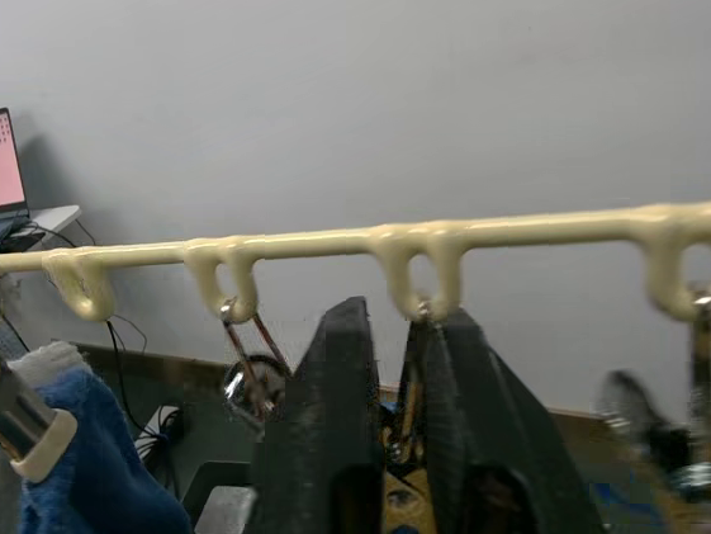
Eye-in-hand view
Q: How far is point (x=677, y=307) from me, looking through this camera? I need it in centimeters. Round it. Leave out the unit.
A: 8
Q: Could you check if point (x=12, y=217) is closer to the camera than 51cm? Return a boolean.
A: False
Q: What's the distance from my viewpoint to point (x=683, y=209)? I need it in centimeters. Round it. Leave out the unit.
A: 8
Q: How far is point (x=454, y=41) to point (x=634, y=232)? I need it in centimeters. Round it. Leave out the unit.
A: 70
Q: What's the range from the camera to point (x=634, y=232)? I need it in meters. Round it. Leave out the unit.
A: 0.08
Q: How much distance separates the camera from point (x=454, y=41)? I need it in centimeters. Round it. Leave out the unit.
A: 70
